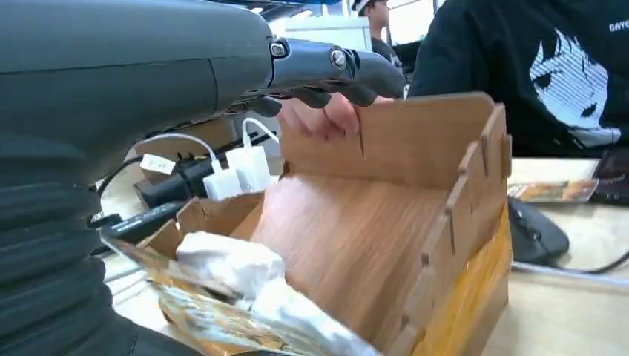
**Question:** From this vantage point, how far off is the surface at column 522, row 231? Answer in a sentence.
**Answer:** The distance from the camera to the surface at column 522, row 231 is 10.6 inches.

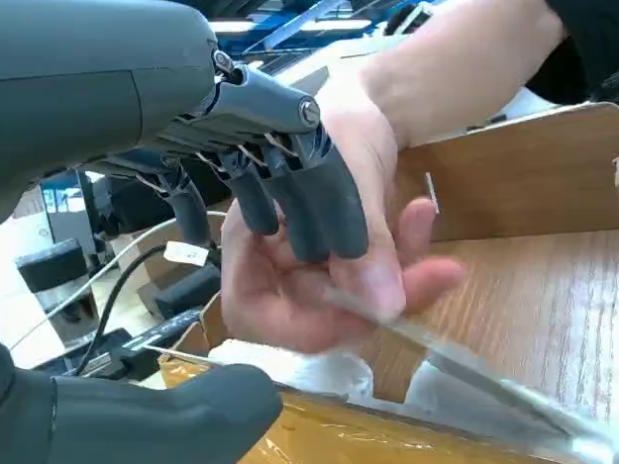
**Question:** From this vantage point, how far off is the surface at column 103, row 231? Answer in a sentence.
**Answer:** The distance from the camera to the surface at column 103, row 231 is 28.8 inches.

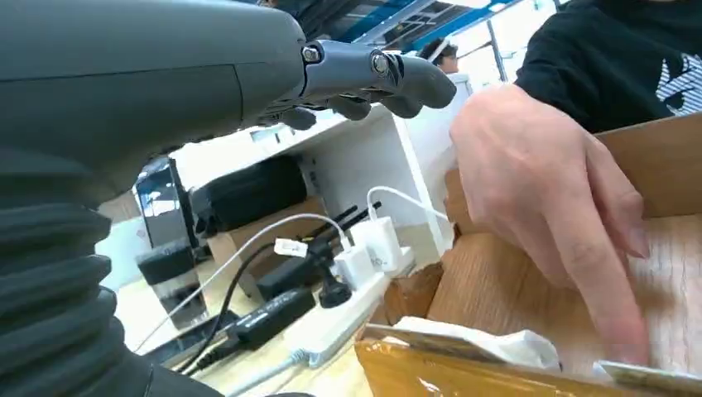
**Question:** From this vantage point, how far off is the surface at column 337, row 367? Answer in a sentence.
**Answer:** The distance from the camera to the surface at column 337, row 367 is 12.5 inches.

